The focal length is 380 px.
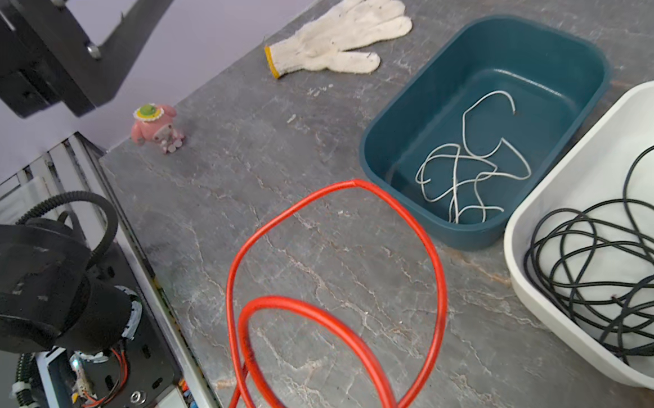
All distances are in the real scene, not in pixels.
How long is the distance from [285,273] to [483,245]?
0.661ft

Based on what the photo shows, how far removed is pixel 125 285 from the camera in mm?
451

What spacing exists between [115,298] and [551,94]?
49.7cm

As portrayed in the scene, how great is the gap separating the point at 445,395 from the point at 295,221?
0.230m

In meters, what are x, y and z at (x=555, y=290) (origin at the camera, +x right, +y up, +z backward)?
(0.199, -0.071, -0.298)

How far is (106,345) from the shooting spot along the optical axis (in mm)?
392

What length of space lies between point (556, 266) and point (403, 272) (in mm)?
140

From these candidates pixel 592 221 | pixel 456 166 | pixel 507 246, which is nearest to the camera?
pixel 507 246

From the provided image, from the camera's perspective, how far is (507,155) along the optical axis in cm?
38.0

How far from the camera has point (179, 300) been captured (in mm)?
429

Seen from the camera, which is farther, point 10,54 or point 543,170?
point 543,170

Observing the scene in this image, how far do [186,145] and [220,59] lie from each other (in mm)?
190

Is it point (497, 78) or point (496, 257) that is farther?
point (497, 78)

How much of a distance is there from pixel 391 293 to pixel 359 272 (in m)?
0.039

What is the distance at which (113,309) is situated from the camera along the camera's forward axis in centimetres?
39.5

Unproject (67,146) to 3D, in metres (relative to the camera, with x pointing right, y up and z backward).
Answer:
(-0.368, 0.075, -0.630)

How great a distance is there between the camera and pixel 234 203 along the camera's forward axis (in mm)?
474

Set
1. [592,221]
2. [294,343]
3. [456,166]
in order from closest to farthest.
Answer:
1. [592,221]
2. [294,343]
3. [456,166]

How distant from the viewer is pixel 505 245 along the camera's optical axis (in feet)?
0.898

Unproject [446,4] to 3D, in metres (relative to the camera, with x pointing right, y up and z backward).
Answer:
(0.176, 0.271, -0.541)

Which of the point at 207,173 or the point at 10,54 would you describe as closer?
the point at 10,54

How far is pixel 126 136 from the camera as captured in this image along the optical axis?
25.83 inches

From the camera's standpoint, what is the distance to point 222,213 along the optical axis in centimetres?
47.2
